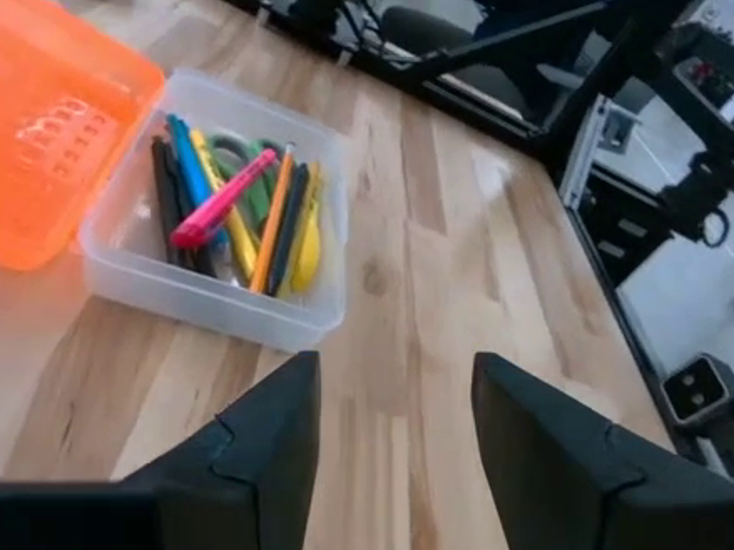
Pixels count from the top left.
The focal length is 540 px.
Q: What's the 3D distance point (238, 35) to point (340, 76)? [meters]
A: ~0.126 m
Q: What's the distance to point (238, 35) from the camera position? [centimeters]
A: Looks like 59.9 cm.
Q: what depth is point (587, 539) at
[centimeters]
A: Approximately 6.4 cm.
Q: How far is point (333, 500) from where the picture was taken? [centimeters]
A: 24.3 cm, roughly.
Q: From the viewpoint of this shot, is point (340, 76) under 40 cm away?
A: Nope.
